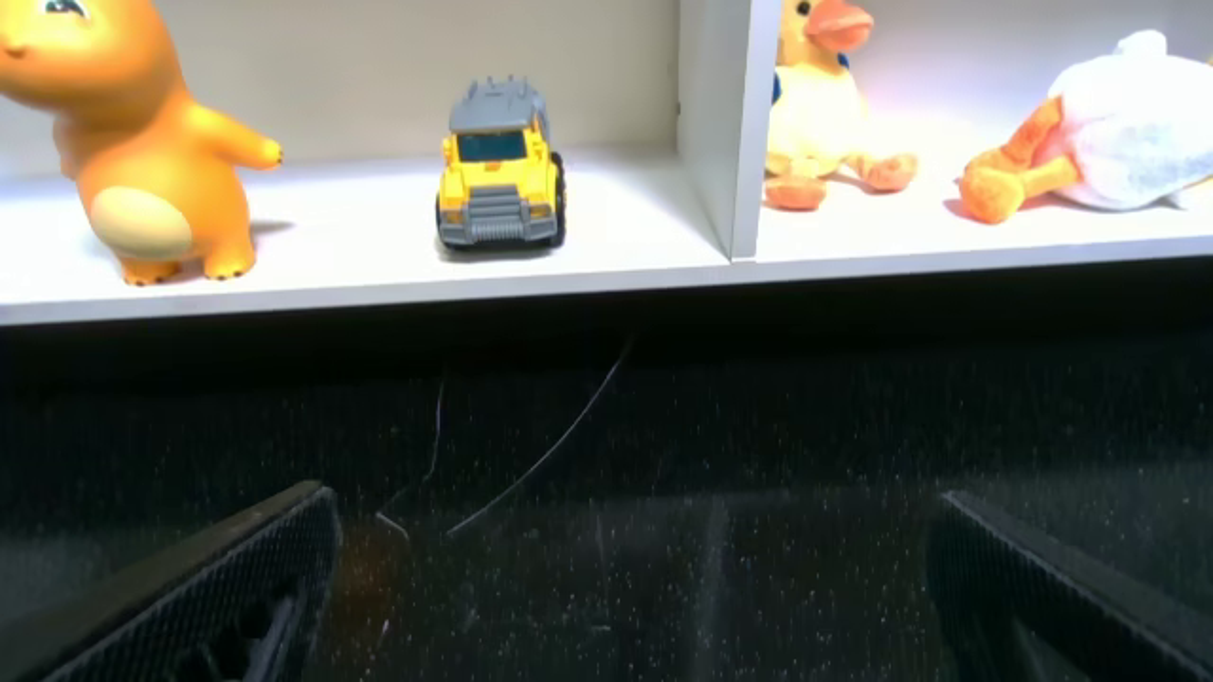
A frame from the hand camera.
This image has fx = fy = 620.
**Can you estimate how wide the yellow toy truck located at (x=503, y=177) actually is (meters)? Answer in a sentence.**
The span of the yellow toy truck located at (x=503, y=177) from edge to edge is 0.057 meters.

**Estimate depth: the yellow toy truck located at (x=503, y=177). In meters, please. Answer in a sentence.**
In this image, the depth of the yellow toy truck located at (x=503, y=177) is roughly 0.285 meters.

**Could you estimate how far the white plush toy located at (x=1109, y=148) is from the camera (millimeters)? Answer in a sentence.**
The z-distance from the camera to the white plush toy located at (x=1109, y=148) is 298 millimeters.

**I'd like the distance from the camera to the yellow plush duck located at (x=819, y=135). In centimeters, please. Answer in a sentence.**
The estimated depth of the yellow plush duck located at (x=819, y=135) from the camera is 35.7 centimeters.

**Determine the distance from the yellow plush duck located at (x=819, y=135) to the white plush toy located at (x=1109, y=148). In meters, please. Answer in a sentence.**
A string stretched from the yellow plush duck located at (x=819, y=135) to the white plush toy located at (x=1109, y=148) would measure 0.137 meters.

